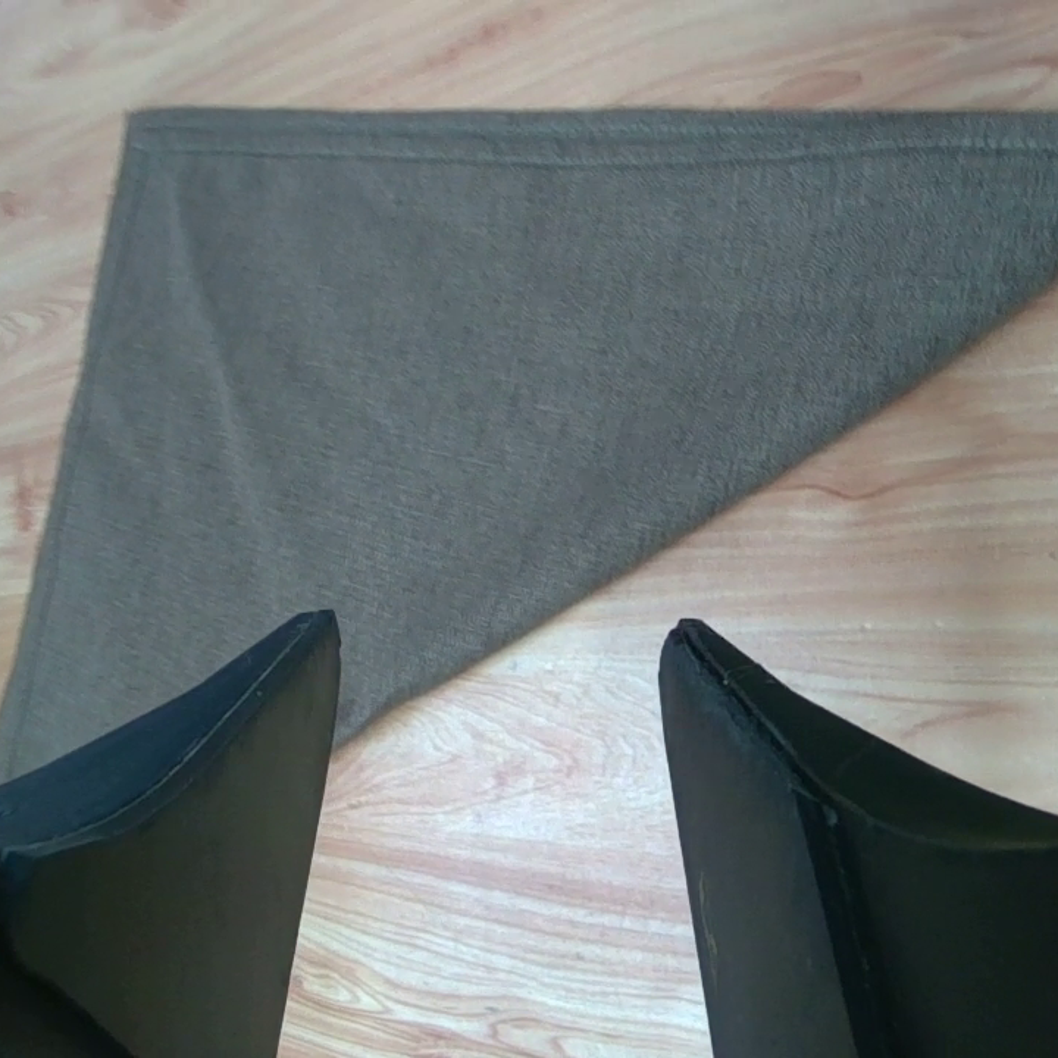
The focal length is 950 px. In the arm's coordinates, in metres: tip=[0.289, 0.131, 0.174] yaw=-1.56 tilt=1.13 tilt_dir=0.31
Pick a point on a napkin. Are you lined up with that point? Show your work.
Napkin: at (498, 375)
Where the gripper would land if lowered straight down: (789, 653)
Error right in the picture ≈ -0.100 m
Error up in the picture ≈ 0.104 m
Picture right, in the arm's axes = (cos(yaw), sin(yaw)) = (cos(-1.56), sin(-1.56)) = (0.011, -1.000)
Picture up, in the arm's axes = (-sin(yaw), cos(yaw)) = (1.000, 0.011)
Move = error right × picture right + error up × picture up = -0.100 × (0.011, -1.000) + 0.104 × (1.000, 0.011) = (0.103, 0.101) m
Goal = tip + move = (0.289, 0.131) + (0.103, 0.101) = (0.392, 0.232) m
Length of the move = √(0.103² + 0.101²) = 0.144 m
Lined up (within 0.02 m)? 0.144 ≥ 0.02, so no
